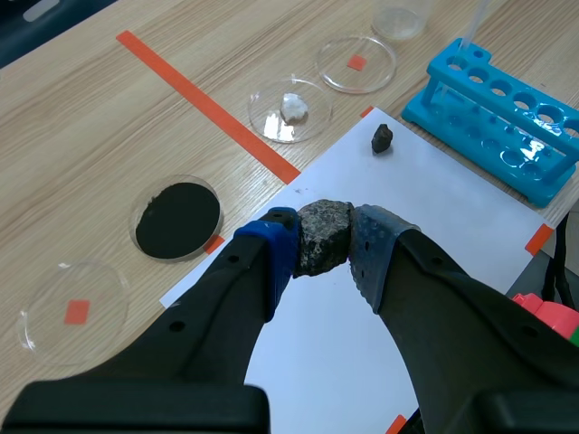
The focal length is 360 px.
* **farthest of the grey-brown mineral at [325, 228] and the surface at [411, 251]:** The grey-brown mineral at [325, 228].
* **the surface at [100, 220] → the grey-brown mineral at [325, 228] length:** 29.0 centimetres.
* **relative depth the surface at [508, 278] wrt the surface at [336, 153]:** -6.2 centimetres.
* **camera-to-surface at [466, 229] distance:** 32.4 centimetres.
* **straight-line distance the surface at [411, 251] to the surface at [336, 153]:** 27.6 centimetres.
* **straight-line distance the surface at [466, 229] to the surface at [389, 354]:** 13.6 centimetres.
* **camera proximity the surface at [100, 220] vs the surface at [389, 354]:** The surface at [389, 354].
